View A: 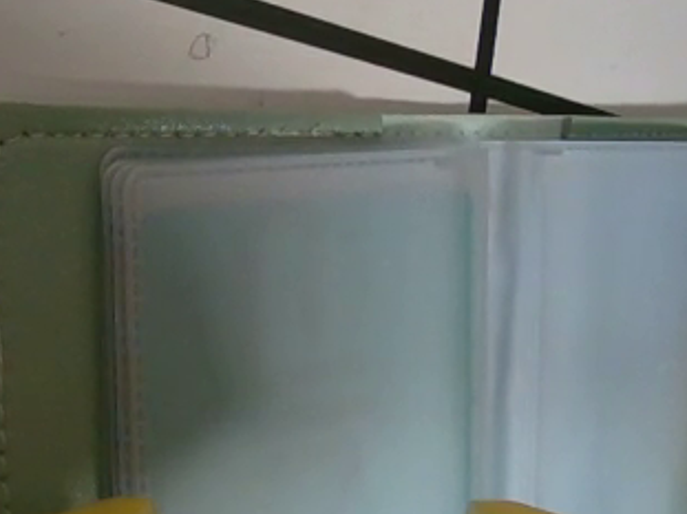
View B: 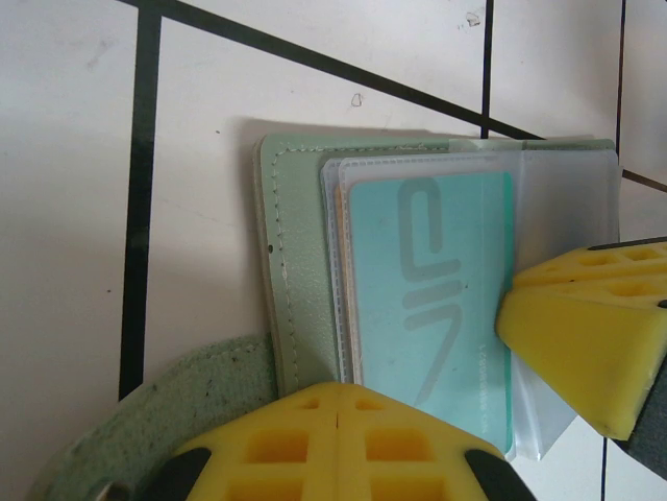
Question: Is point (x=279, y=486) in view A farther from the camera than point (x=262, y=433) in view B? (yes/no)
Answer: yes

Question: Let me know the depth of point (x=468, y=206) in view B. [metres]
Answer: 0.11 metres

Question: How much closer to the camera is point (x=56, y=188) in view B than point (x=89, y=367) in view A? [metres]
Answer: 0.03 metres

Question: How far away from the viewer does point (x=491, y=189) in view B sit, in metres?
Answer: 0.12 metres

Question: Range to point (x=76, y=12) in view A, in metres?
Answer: 0.10 metres

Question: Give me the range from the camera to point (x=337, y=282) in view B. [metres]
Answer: 0.09 metres

